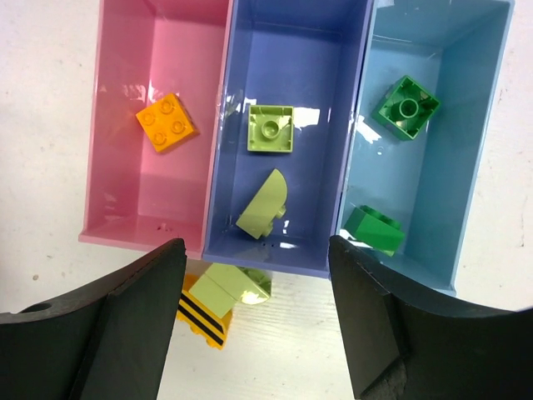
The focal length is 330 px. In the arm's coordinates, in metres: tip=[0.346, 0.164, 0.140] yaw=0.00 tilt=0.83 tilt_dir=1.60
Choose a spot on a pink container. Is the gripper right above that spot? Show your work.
Pink container: at (161, 47)
Where the gripper would land: (264, 225)
Error right in the picture ≈ -0.077 m
Error up in the picture ≈ 0.133 m
Picture right, in the arm's axes = (cos(yaw), sin(yaw)) = (cos(0.00), sin(0.00)) = (1.000, 0.000)
Picture up, in the arm's axes = (-sin(yaw), cos(yaw)) = (0.000, 1.000)
Move = error right × picture right + error up × picture up = -0.077 × (1.000, 0.000) + 0.133 × (0.000, 1.000) = (-0.077, 0.133) m
Target = tip + move = (0.346, 0.164) + (-0.077, 0.133) = (0.269, 0.297) m
Length of the move = √((-0.077)² + 0.133²) = 0.154 m
Lined up (within 0.02 m)? 0.154 ≥ 0.02, so no
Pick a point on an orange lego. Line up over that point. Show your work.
Orange lego: at (165, 121)
Where the gripper would land: (264, 225)
Error right in the picture ≈ -0.071 m
Error up in the picture ≈ 0.075 m
Picture right, in the arm's axes = (cos(yaw), sin(yaw)) = (cos(0.00), sin(0.00)) = (1.000, 0.000)
Picture up, in the arm's axes = (-sin(yaw), cos(yaw)) = (0.000, 1.000)
Move = error right × picture right + error up × picture up = -0.071 × (1.000, 0.000) + 0.075 × (0.000, 1.000) = (-0.071, 0.075) m
Target = tip + move = (0.346, 0.164) + (-0.071, 0.075) = (0.275, 0.239) m
Length of the move = √((-0.071)² + 0.075²) = 0.103 m
Lined up before the move (within 0.02 m)? 0.103 ≥ 0.02, so no
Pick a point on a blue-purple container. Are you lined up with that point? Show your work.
Blue-purple container: at (296, 52)
Where the gripper would land: (264, 225)
Error right in the picture ≈ 0.025 m
Error up in the picture ≈ 0.127 m
Picture right, in the arm's axes = (cos(yaw), sin(yaw)) = (cos(0.00), sin(0.00)) = (1.000, 0.000)
Picture up, in the arm's axes = (-sin(yaw), cos(yaw)) = (0.000, 1.000)
Move = error right × picture right + error up × picture up = 0.025 × (1.000, 0.000) + 0.127 × (0.000, 1.000) = (0.025, 0.127) m
Target = tip + move = (0.346, 0.164) + (0.025, 0.127) = (0.371, 0.291) m
Length of the move = √(0.025² + 0.127²) = 0.129 m
Lined up (within 0.02 m)? 0.129 ≥ 0.02, so no
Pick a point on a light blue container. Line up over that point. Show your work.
Light blue container: at (446, 43)
Where the gripper would land: (264, 225)
Error right in the picture ≈ 0.129 m
Error up in the picture ≈ 0.126 m
Picture right, in the arm's axes = (cos(yaw), sin(yaw)) = (cos(0.00), sin(0.00)) = (1.000, 0.000)
Picture up, in the arm's axes = (-sin(yaw), cos(yaw)) = (0.000, 1.000)
Move = error right × picture right + error up × picture up = 0.129 × (1.000, 0.000) + 0.126 × (0.000, 1.000) = (0.129, 0.126) m
Target = tip + move = (0.346, 0.164) + (0.129, 0.126) = (0.475, 0.290) m
Length of the move = √(0.129² + 0.126²) = 0.180 m
Lined up before the move (within 0.02 m)? 0.180 ≥ 0.02, so no
